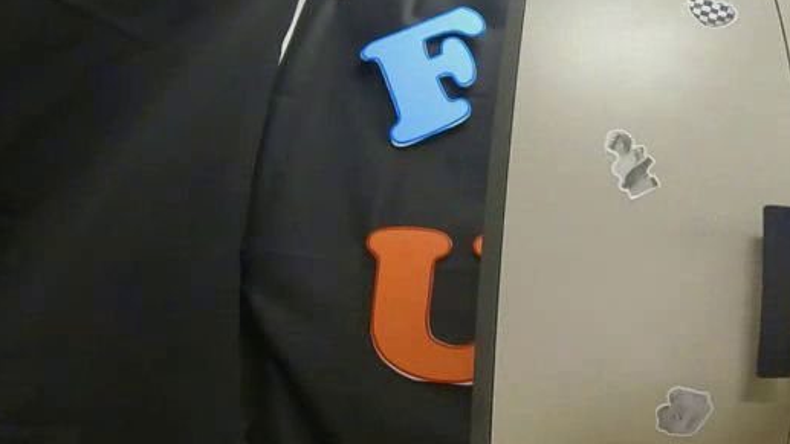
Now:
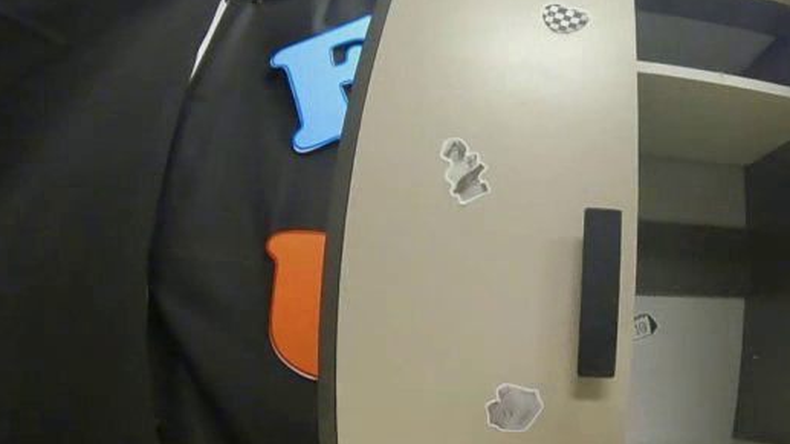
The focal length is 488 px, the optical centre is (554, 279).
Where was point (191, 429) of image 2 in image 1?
[281, 431]
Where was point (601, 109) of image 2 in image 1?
[763, 104]
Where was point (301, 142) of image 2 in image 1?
[400, 136]
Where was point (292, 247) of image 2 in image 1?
[395, 245]
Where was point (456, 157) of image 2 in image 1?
[621, 150]
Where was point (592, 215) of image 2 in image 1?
[770, 212]
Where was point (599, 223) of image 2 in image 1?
[778, 220]
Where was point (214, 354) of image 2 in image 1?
[310, 354]
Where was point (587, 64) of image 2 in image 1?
[741, 59]
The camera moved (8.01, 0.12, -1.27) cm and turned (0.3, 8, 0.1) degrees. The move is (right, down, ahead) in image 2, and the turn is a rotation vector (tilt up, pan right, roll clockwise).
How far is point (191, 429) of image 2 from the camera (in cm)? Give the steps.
Same point in image 1: (281, 431)
Lens distortion: too large to triangulate
Depth ≈ 68.0 cm
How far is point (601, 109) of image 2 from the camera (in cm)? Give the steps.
Same point in image 1: (763, 104)
Lens distortion: too large to triangulate
Depth ≈ 39.0 cm
